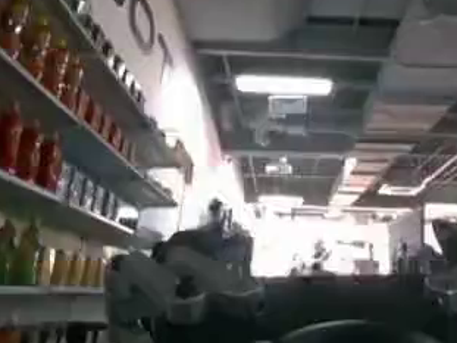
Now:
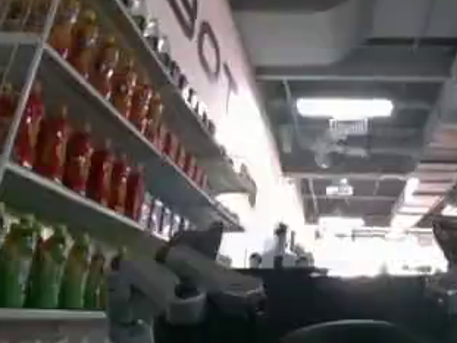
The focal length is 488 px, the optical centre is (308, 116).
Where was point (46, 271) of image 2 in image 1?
out of view
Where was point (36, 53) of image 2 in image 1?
out of view
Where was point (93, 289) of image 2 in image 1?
[1, 263]
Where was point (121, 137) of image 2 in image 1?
[32, 101]
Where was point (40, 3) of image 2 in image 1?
out of view
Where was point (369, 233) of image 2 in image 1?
[308, 211]
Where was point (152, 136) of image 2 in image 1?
[70, 102]
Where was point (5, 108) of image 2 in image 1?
out of view
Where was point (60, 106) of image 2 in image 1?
out of view
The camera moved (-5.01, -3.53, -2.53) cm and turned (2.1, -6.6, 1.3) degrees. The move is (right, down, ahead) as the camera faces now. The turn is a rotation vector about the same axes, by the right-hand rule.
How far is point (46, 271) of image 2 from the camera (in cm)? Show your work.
In image 1: out of view, so can't triangulate
Depth by eye ≈ 110.8 cm
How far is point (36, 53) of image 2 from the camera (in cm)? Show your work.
In image 1: out of view, so can't triangulate
Depth by eye ≈ 94.8 cm
